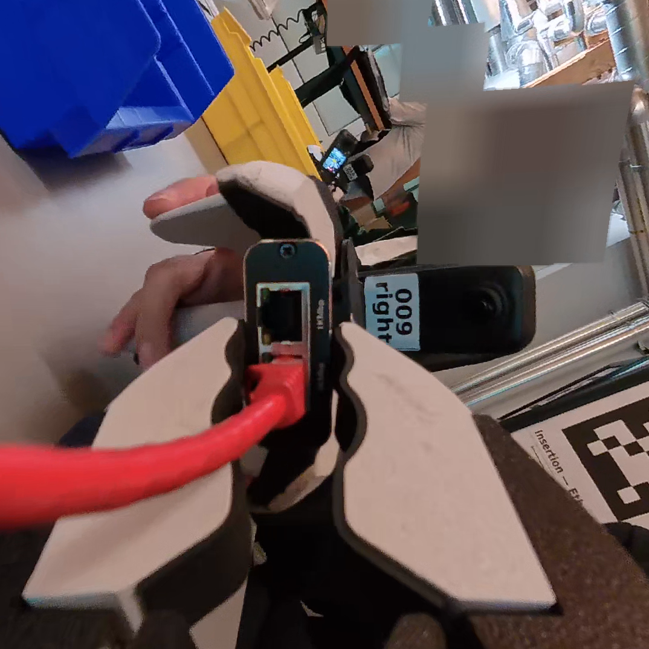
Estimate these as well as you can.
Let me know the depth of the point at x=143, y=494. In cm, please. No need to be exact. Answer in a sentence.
The point at x=143, y=494 is at a depth of 6 cm.
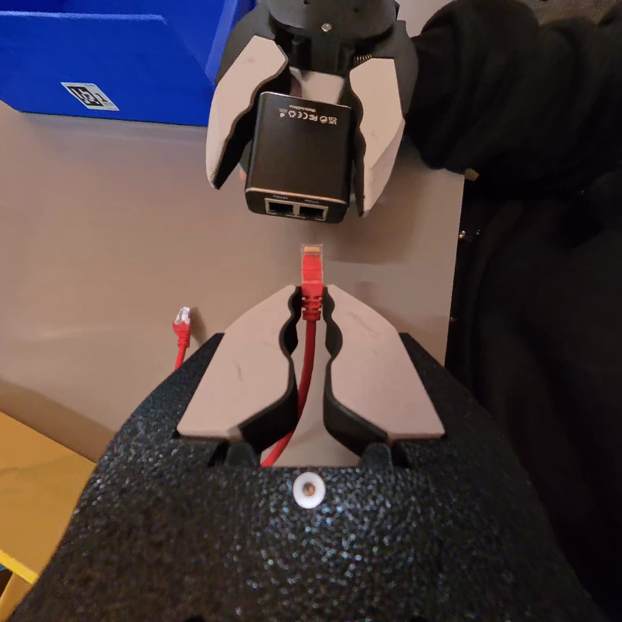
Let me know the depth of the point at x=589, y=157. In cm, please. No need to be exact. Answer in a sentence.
The point at x=589, y=157 is at a depth of 23 cm.
